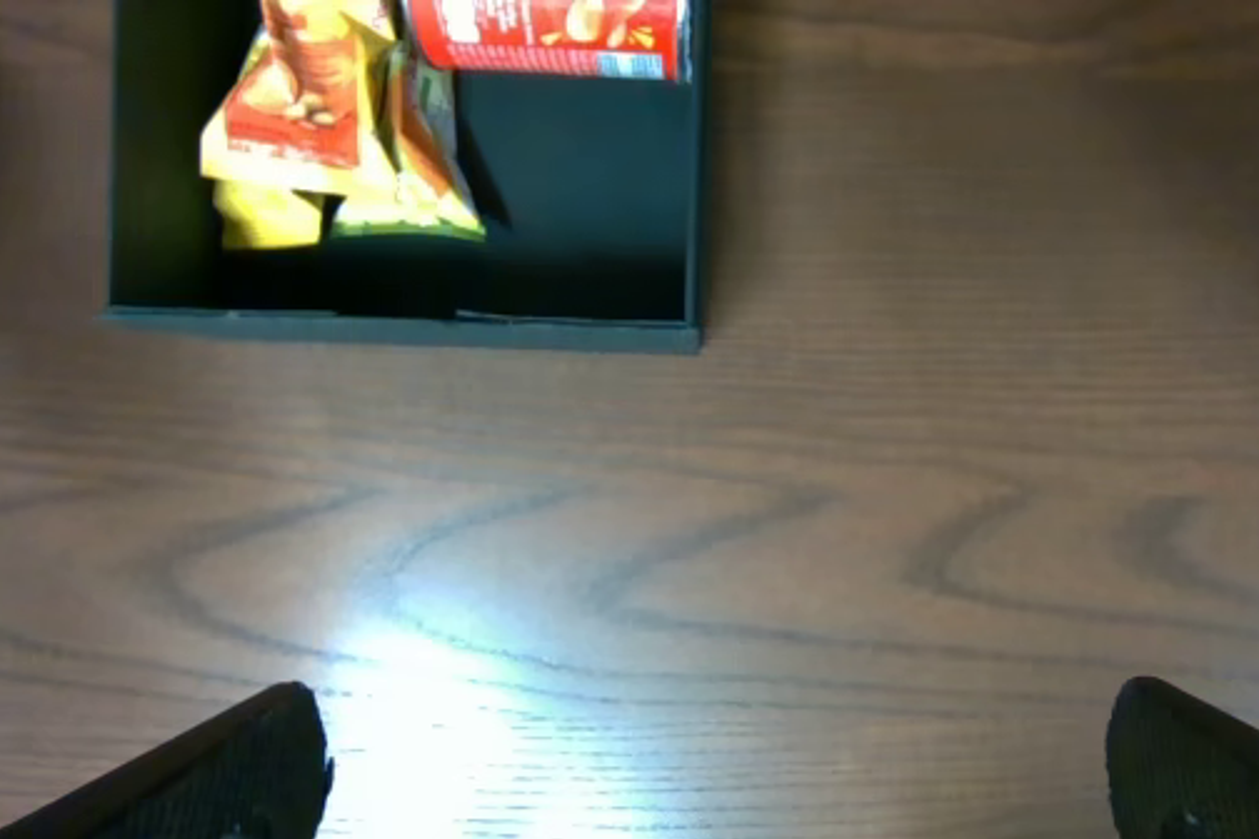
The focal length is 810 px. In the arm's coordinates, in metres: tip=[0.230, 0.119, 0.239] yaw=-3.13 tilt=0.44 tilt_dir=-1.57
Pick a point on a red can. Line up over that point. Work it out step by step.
Red can: pixel (648, 41)
Where the gripper would land: (704, 536)
Gap right in the image ≈ -0.022 m
Gap up in the image ≈ 0.182 m
Image right, in the arm's axes = (cos(yaw), sin(yaw)) = (cos(-3.13), sin(-3.13)) = (-1.000, -0.012)
Image up, in the arm's axes = (-sin(yaw), cos(yaw)) = (0.012, -1.000)
Move = gap right × image right + gap up × image up = -0.022 × (-1.000, -0.012) + 0.182 × (0.012, -1.000) = (0.024, -0.182) m
Target = tip + move = (0.230, 0.119) + (0.024, -0.182) = (0.254, -0.063) m
Length of the move = √(0.024² + (-0.182)²) = 0.184 m
Lined up before the move (within 0.02 m)? 0.184 ≥ 0.02, so no
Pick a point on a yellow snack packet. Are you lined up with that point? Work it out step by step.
Yellow snack packet: pixel (425, 208)
Where the gripper would land: (704, 536)
Gap right in the image ≈ -0.109 m
Gap up in the image ≈ 0.129 m
Image right, in the arm's axes = (cos(yaw), sin(yaw)) = (cos(-3.13), sin(-3.13)) = (-1.000, -0.012)
Image up, in the arm's axes = (-sin(yaw), cos(yaw)) = (0.012, -1.000)
Move = gap right × image right + gap up × image up = -0.109 × (-1.000, -0.012) + 0.129 × (0.012, -1.000) = (0.111, -0.128) m
Target = tip + move = (0.230, 0.119) + (0.111, -0.128) = (0.341, -0.009) m
Length of the move = √(0.111² + (-0.128)²) = 0.169 m
Lined up (within 0.02 m)? 0.169 ≥ 0.02, so no
